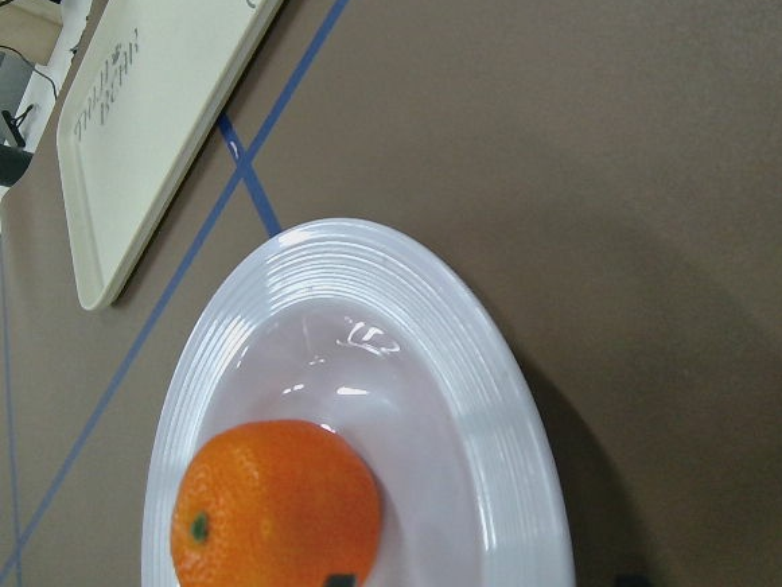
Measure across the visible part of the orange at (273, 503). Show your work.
True span: about 6.9 cm
Endpoints: (175, 503), (380, 503)
Span in the image = 380 - 175 = 205 px
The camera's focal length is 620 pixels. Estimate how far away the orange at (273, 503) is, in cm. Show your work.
Depth = focal length * true span / span in the image = 620 * 6.9 / 205 = 20.9 cm
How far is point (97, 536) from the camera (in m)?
0.40
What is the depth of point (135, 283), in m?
0.43
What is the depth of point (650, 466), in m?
0.17
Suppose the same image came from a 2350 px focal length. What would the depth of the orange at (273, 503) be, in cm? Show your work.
Depth = focal length * true span / span in the image = 2350 * 6.9 / 205 = 79.1 cm
